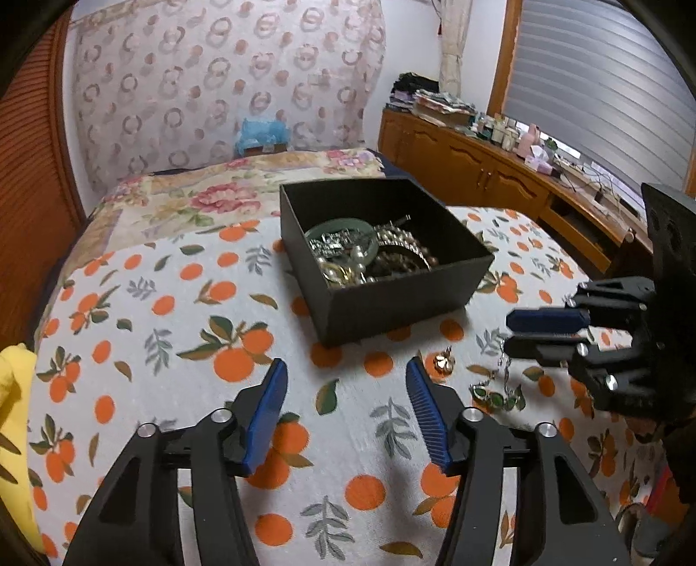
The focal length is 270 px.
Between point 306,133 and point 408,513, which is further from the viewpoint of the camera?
point 306,133

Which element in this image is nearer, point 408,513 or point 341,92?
point 408,513

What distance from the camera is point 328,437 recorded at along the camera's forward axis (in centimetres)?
13.3

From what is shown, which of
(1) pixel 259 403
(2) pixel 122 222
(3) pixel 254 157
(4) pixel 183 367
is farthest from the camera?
(3) pixel 254 157

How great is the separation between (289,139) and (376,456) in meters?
2.094

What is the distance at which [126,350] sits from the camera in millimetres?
143

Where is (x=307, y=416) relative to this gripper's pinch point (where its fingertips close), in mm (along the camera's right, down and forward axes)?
(-23, 33, 10)

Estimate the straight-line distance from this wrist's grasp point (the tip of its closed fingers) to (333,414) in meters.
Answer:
0.036

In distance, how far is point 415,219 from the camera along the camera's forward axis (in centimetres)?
24.8

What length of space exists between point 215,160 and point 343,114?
1028 mm

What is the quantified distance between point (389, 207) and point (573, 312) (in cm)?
19.5

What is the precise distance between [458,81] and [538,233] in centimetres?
196.6

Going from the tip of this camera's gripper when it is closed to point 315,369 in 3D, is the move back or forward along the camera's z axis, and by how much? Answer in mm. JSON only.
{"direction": "forward", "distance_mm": 31}

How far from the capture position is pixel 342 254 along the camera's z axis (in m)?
0.211

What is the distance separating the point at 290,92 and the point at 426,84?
1.035 m

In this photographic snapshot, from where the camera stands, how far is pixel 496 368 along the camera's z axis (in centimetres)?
17.5

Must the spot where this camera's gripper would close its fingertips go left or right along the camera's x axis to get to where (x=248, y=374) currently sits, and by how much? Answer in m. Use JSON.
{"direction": "left", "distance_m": 0.061}

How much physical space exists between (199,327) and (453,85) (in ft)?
7.459

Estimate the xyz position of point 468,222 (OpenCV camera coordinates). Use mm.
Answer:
(159, -98, 319)

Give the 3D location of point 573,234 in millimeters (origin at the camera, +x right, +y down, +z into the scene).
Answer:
(1028, -284, 872)

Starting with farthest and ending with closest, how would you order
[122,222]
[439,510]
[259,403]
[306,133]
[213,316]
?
[306,133]
[122,222]
[213,316]
[439,510]
[259,403]

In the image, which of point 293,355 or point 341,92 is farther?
point 341,92

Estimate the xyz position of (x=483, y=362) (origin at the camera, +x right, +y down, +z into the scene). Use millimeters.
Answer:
(102, 49, 178)

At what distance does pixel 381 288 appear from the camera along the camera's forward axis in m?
0.143

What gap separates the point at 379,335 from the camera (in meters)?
0.184

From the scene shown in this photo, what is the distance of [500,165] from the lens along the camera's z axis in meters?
1.134

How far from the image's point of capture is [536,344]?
0.406 ft
